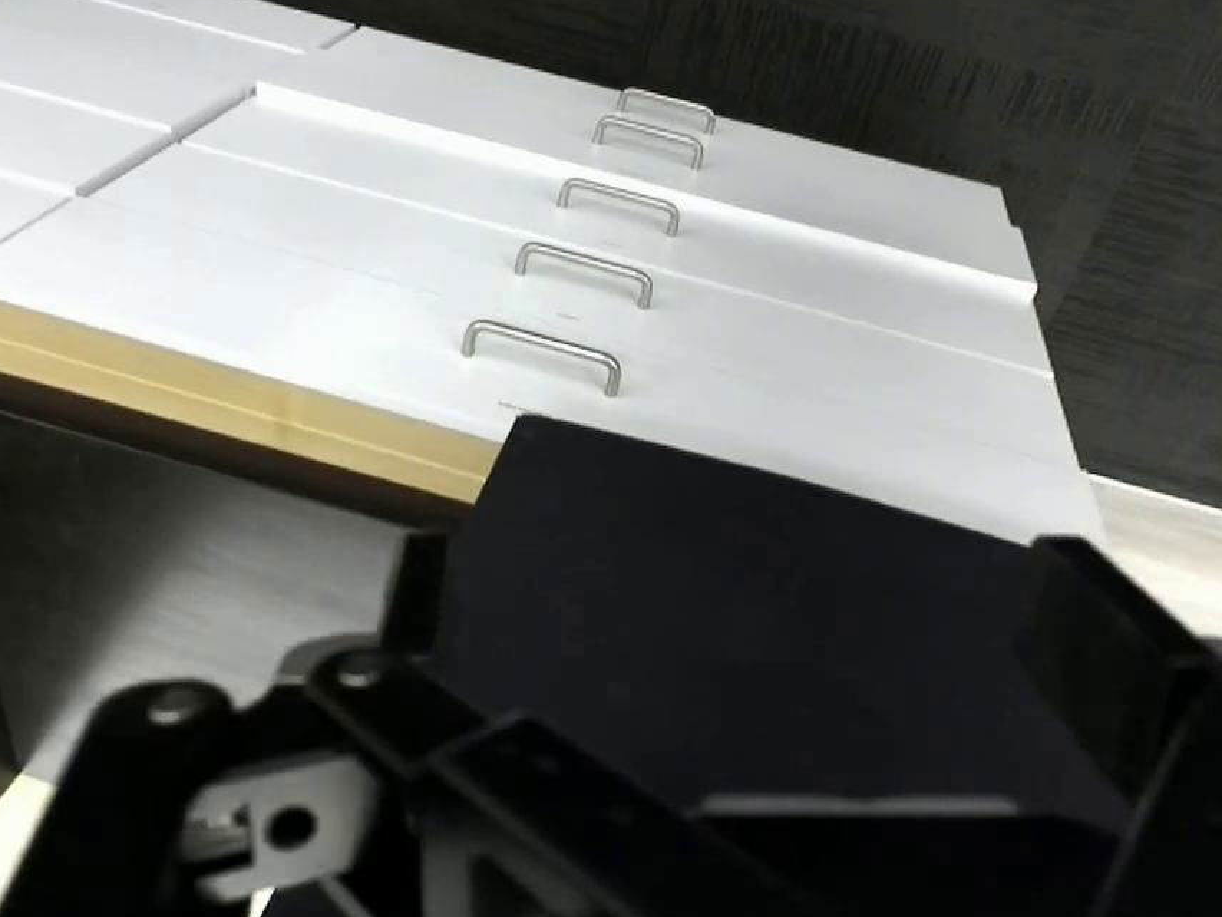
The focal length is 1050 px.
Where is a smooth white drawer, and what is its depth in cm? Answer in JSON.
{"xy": [387, 81], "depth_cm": 110.6}
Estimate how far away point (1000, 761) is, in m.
0.41
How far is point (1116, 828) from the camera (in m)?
0.39
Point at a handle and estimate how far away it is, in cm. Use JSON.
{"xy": [509, 332], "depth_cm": 70.8}
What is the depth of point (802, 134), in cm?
132.0
